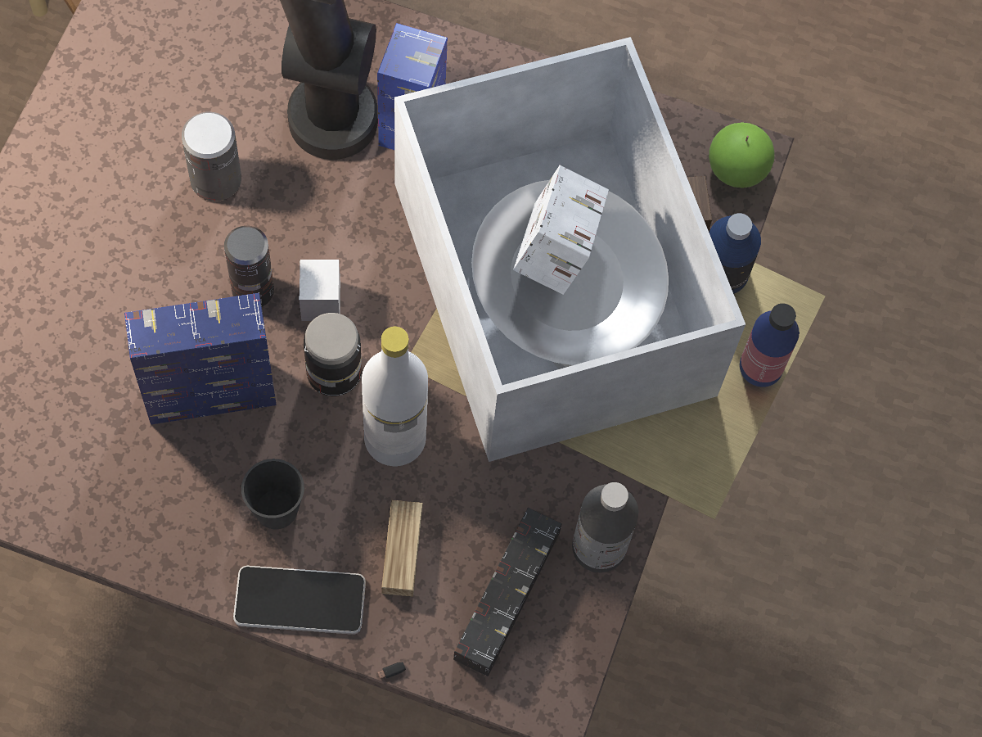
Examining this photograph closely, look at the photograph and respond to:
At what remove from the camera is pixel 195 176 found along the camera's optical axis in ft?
8.314

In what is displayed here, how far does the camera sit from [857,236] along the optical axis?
356.1 cm

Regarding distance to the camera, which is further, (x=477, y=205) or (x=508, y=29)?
(x=508, y=29)

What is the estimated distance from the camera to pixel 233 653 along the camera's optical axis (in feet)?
10.569

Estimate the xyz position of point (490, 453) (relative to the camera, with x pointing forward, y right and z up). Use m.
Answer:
(2.438, -0.001, -0.103)

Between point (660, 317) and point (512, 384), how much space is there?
0.348 metres

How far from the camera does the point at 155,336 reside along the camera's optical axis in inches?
90.05

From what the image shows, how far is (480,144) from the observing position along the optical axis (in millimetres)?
2564

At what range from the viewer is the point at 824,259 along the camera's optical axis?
11.615 ft

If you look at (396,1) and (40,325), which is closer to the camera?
(40,325)

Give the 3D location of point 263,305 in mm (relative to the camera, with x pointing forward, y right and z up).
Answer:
(2527, -286, 80)

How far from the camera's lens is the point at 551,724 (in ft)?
7.690

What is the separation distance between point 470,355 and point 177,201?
47.5 centimetres

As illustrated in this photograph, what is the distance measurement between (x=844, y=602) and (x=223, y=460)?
126.8cm

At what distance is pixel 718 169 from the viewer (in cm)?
258.7

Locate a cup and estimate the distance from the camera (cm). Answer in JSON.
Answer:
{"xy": [273, 492], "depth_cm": 243.5}

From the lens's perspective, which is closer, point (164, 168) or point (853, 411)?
point (164, 168)

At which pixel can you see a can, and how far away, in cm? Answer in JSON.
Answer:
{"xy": [249, 263], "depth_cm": 241.2}

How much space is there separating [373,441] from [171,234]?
404 millimetres
